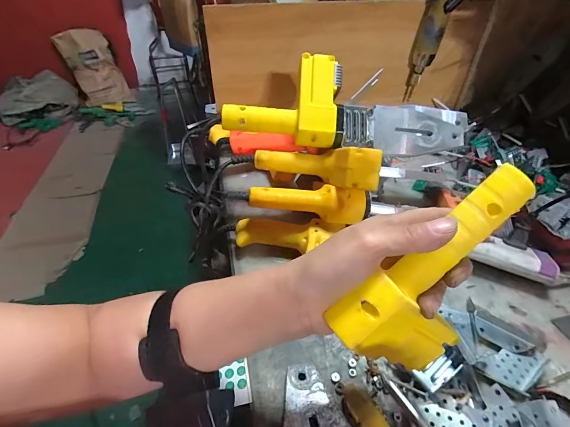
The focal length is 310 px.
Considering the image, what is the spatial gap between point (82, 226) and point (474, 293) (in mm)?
1756

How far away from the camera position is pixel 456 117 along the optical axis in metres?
0.46

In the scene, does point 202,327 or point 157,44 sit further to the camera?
point 157,44

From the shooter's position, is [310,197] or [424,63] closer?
[310,197]

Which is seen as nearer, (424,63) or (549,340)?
(549,340)

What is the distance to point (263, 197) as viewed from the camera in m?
0.40

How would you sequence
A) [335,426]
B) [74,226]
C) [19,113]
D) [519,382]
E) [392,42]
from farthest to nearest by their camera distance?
[19,113] > [74,226] > [392,42] > [519,382] > [335,426]

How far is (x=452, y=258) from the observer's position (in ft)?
0.65

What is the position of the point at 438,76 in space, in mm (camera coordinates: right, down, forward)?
(327, -293, 665)

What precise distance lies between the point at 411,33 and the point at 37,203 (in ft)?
6.29

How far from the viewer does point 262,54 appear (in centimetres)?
53.2

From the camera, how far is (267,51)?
0.53 meters

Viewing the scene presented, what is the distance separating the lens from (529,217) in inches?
15.88

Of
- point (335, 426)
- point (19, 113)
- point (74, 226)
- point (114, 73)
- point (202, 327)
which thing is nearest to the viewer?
point (202, 327)

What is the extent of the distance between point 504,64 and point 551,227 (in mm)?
417

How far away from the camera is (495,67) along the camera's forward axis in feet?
2.17

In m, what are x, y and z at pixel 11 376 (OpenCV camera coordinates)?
(-0.182, 0.109, 0.207)

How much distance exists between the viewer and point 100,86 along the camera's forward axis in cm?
231.1

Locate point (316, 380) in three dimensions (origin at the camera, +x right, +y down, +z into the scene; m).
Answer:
(0.032, 0.166, 0.309)

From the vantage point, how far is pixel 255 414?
0.30 metres

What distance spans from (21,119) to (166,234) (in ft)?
4.65

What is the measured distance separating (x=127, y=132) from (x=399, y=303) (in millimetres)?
2372

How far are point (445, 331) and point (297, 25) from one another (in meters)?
0.52
